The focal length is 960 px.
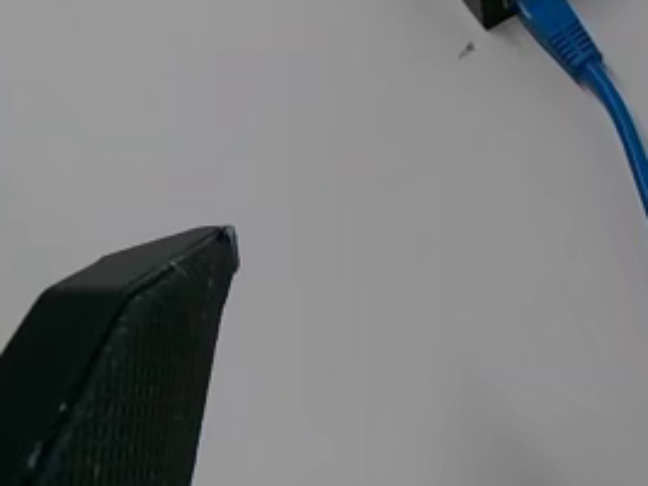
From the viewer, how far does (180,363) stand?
8.8 centimetres

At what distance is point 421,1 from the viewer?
0.257m

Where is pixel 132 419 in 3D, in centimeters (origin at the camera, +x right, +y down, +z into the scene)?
(-1.4, 1.3, 7.6)

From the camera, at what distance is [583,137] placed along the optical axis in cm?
22.7

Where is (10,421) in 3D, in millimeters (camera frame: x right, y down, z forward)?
(-20, 12, 68)

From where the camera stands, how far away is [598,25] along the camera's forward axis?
0.240m

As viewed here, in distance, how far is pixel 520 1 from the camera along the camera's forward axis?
237 millimetres

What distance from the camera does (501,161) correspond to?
0.754ft

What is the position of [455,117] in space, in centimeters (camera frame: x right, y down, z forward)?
(3.3, -3.2, 23.9)

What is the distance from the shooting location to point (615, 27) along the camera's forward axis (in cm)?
23.8

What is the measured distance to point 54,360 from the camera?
7.3 cm

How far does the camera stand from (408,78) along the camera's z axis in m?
0.248
